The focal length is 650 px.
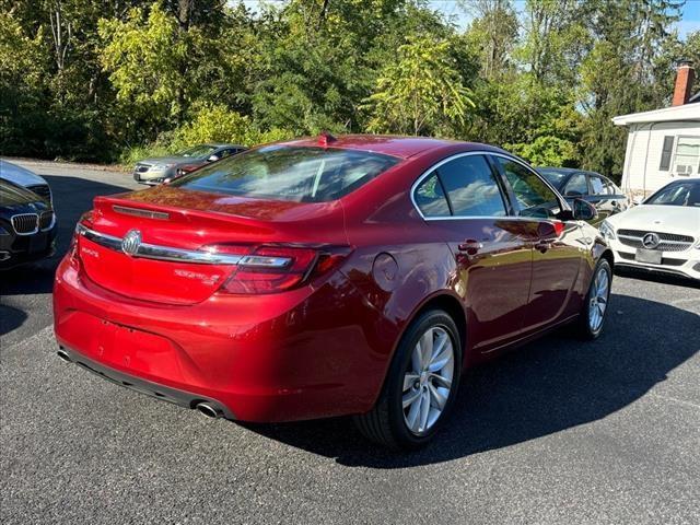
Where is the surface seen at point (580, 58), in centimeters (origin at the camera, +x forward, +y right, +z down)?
(4150, 1470, -1303)

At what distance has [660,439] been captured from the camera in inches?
148

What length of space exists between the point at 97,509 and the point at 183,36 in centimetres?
2533

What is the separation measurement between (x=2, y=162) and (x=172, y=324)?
22.6 ft

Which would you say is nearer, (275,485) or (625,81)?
(275,485)

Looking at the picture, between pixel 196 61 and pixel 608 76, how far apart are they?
77.3ft

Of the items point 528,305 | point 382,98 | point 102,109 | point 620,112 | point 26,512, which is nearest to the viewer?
point 26,512

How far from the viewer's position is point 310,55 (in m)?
25.4

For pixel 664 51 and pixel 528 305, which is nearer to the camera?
pixel 528 305

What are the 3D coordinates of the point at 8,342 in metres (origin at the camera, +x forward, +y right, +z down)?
(4.64, -2.44, 0.57)

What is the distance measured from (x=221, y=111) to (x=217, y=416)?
24.0 meters

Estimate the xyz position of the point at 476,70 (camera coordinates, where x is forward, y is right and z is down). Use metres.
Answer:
(32.75, 6.37, -9.67)

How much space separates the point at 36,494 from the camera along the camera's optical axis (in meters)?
2.80

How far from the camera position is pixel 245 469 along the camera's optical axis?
10.2 feet

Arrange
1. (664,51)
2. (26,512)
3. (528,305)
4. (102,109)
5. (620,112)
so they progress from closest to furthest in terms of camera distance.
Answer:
(26,512), (528,305), (102,109), (620,112), (664,51)

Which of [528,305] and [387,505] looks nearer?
[387,505]

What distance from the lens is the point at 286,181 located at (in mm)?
3438

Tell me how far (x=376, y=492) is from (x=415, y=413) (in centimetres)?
50

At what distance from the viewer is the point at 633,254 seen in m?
8.53

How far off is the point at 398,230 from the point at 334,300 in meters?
0.60

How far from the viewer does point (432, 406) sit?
349cm

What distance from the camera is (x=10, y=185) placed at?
6520 millimetres

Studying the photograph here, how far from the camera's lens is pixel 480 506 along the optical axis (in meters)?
2.92
